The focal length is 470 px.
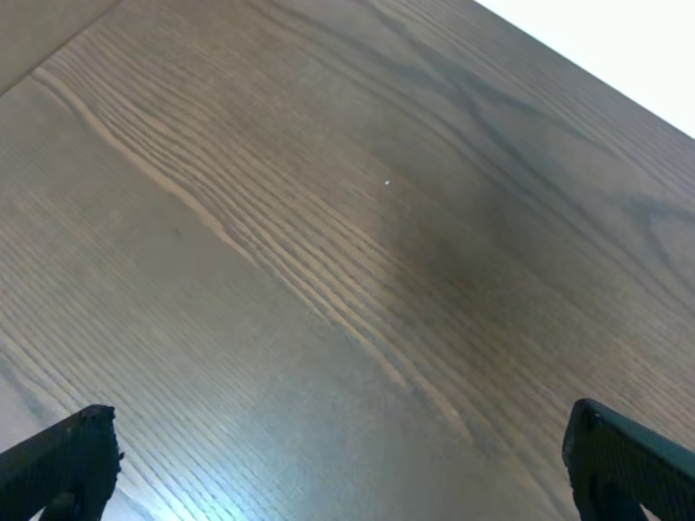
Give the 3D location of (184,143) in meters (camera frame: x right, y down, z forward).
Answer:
(-0.147, -0.105, 0.419)

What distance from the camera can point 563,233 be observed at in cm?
41.1

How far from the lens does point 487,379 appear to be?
1.216 feet

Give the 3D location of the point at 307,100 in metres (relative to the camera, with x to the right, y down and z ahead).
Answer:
(-0.038, -0.150, 0.439)

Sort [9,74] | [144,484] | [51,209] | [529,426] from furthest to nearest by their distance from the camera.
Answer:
[9,74], [51,209], [529,426], [144,484]

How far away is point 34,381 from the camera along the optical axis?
352mm

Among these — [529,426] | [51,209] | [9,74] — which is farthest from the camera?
[9,74]

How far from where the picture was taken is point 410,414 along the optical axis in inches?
14.17

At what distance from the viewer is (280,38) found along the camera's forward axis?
1.502ft

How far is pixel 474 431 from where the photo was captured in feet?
1.177

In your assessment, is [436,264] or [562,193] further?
[562,193]

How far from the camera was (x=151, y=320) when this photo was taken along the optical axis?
370 mm

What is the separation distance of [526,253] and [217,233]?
10.32 inches

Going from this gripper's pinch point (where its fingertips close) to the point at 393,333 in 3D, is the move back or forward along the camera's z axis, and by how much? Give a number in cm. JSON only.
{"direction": "forward", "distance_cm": 28.3}

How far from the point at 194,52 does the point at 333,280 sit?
0.865 feet

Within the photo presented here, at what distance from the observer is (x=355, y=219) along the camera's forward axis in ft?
1.330

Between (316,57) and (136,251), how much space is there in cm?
24.8

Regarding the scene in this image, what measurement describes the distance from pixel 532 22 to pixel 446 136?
15.7cm

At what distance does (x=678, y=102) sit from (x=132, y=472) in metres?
0.550

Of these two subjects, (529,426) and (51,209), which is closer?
(529,426)

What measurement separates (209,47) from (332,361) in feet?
1.058

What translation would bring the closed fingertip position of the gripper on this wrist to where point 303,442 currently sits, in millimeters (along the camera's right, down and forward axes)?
(-29, 102, 255)

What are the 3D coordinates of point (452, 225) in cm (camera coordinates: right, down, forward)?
(9.0, -3.1, 40.8)

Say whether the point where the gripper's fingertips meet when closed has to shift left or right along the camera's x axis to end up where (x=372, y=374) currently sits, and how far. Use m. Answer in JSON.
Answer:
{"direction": "right", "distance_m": 0.024}

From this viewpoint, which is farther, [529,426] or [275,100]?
[275,100]

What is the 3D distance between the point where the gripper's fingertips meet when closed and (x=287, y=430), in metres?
0.277

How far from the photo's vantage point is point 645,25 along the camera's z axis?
387mm
